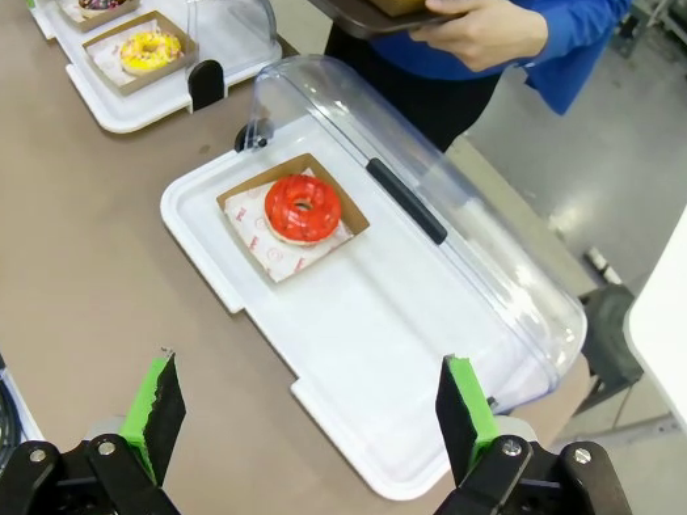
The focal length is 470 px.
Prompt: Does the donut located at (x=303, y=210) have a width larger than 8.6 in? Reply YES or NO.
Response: NO

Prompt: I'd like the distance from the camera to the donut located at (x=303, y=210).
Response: 56.4 cm

